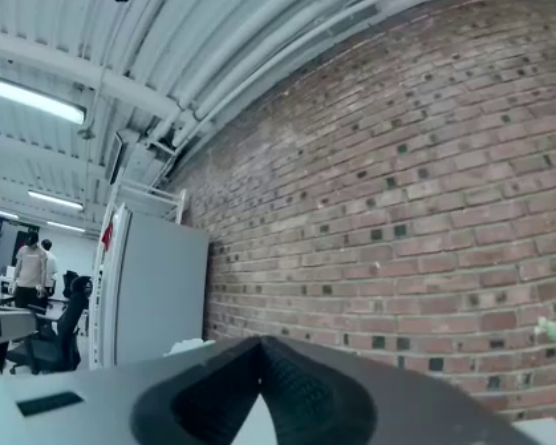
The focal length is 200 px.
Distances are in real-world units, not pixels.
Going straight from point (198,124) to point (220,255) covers 117 centimetres.
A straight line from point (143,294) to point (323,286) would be 85 centimetres long.
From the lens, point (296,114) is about 109 centimetres away.
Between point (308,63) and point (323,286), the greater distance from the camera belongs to point (308,63).
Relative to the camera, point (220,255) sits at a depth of 121 centimetres.
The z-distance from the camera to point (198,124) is 157 centimetres.
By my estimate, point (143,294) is 83 centimetres from the camera.
